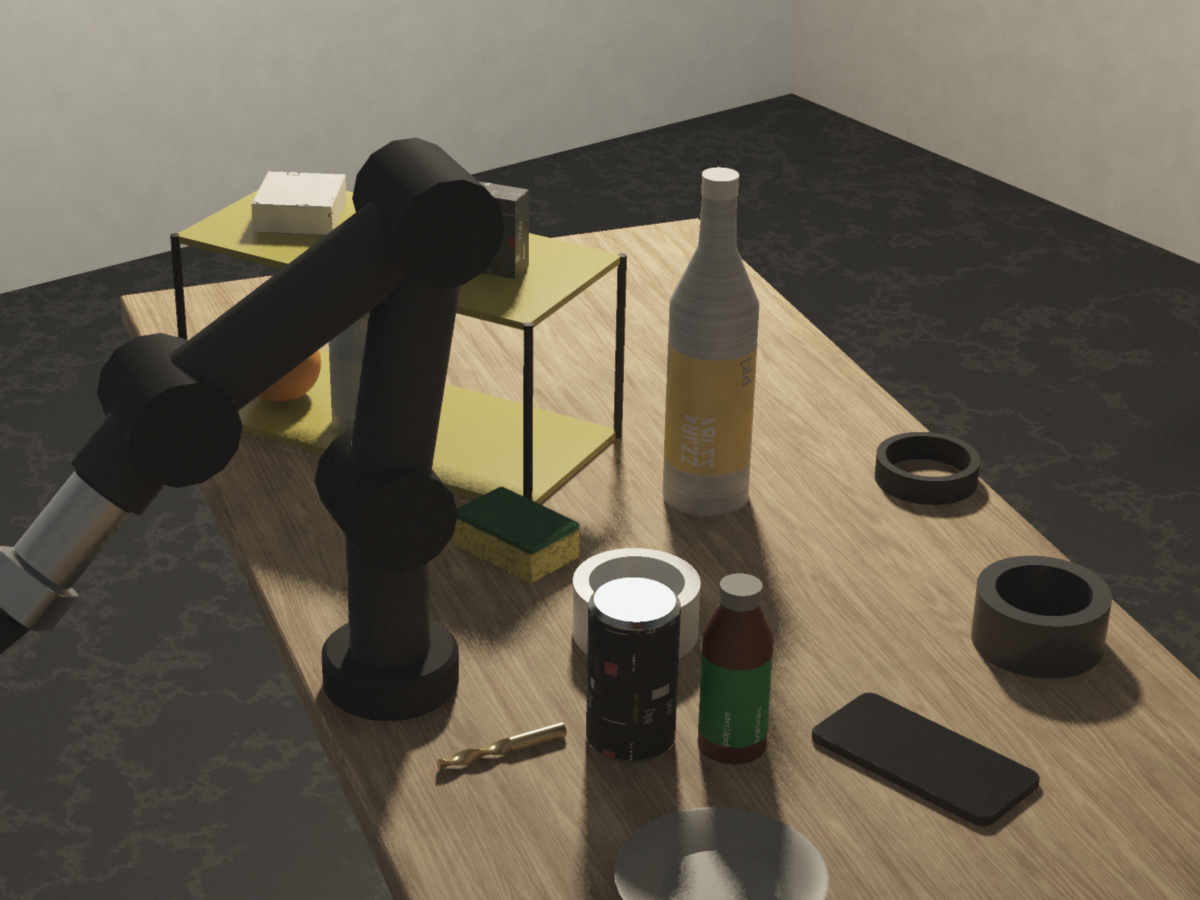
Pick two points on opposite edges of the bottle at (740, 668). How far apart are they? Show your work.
True span ≈ 5.0 cm
Endpoints: (701, 667), (771, 670)
Span in pixels = √((771 − 701)² + (670 − 667)²) = 70 px
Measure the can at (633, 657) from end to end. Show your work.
True span ≈ 13.4 cm
Endpoints: (631, 762), (635, 578)
Span in pixels = √((635 − 631)² + (762 − 578)²) = 184 px
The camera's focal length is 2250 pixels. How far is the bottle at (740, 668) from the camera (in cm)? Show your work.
Depth = focal length × true span ÷ span in pixels = 2250 × 5.0 ÷ 70 = 160.7 cm
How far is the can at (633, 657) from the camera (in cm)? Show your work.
Depth = focal length × true span ÷ span in pixels = 2250 × 13.4 ÷ 184 = 163.9 cm
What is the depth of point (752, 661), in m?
1.594
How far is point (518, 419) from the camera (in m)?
2.087
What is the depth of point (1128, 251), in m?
4.498
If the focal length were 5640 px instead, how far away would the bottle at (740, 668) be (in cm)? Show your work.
Depth = focal length × true span ÷ span in pixels = 5640 × 5.0 ÷ 70 = 402.9 cm
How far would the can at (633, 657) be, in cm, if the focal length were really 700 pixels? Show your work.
Depth = focal length × true span ÷ span in pixels = 700 × 13.4 ÷ 184 = 51.0 cm
